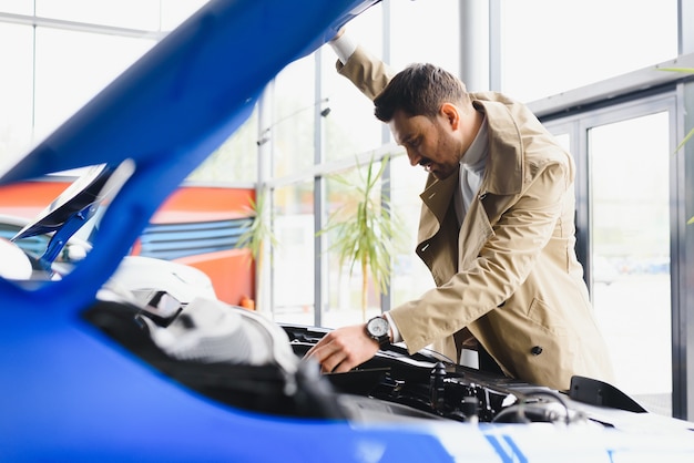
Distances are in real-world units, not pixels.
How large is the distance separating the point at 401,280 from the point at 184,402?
4.99 meters

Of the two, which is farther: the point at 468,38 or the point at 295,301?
the point at 295,301

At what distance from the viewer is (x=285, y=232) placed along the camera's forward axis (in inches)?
328

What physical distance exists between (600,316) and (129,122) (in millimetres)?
3573

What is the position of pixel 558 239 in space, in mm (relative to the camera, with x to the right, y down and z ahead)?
(586, 23, 1772)

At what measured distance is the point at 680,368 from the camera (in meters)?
3.00

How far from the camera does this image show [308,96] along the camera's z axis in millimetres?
7602

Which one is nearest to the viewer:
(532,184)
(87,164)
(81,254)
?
(87,164)

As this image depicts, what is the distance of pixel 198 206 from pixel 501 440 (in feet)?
26.2

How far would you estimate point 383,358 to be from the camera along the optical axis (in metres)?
1.52

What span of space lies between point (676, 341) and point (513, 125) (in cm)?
191

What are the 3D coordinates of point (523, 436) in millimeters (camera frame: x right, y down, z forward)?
(235, 273, 849)

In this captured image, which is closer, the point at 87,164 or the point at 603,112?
the point at 87,164

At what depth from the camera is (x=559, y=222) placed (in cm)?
179

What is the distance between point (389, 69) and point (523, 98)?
2246 millimetres

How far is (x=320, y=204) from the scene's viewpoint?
729 centimetres

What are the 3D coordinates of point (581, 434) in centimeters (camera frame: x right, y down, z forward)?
(32, 28, 88)

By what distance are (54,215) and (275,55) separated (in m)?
0.52

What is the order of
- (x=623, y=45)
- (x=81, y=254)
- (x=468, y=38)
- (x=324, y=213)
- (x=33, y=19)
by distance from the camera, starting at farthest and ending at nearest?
1. (x=33, y=19)
2. (x=324, y=213)
3. (x=468, y=38)
4. (x=623, y=45)
5. (x=81, y=254)

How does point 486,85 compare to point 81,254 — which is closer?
point 81,254

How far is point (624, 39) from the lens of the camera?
3387 mm

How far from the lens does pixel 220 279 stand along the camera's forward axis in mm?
8773

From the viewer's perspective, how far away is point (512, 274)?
1499 mm
